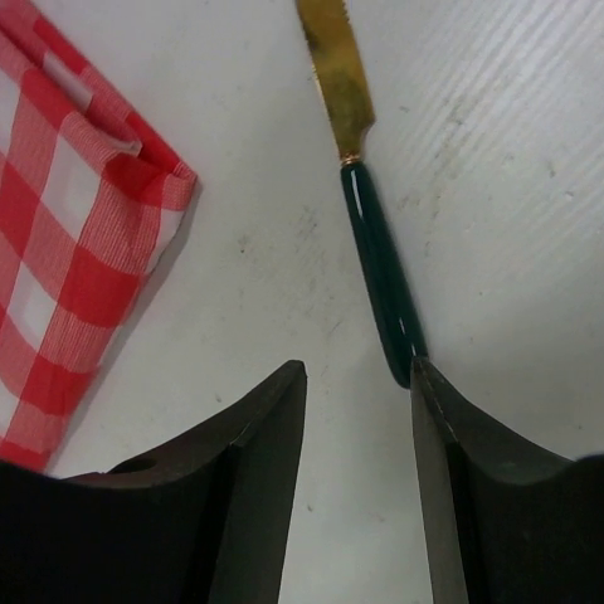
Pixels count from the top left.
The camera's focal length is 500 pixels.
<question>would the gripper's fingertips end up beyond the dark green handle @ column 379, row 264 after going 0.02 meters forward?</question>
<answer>No</answer>
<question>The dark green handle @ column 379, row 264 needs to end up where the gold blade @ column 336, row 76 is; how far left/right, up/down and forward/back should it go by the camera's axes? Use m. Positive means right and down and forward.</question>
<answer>[-0.015, -0.064, -0.002]</answer>
